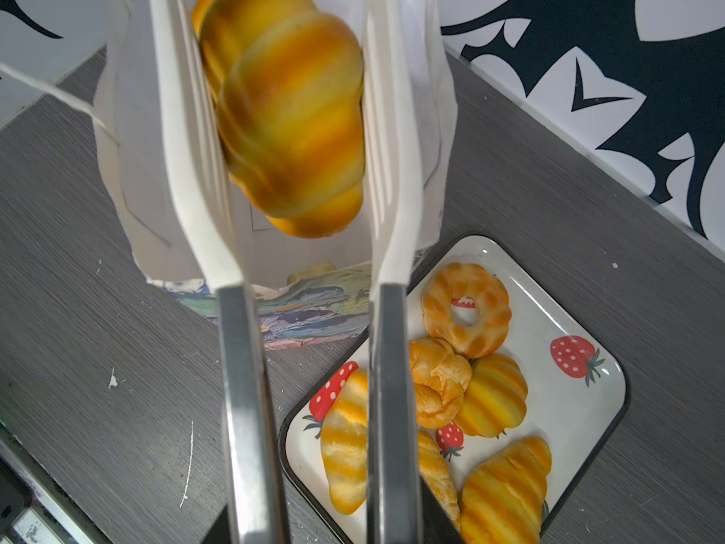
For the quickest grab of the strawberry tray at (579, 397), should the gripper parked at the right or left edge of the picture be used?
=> Right.
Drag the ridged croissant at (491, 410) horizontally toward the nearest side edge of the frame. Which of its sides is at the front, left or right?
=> Right.
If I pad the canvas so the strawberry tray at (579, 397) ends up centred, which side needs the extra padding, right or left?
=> Right.
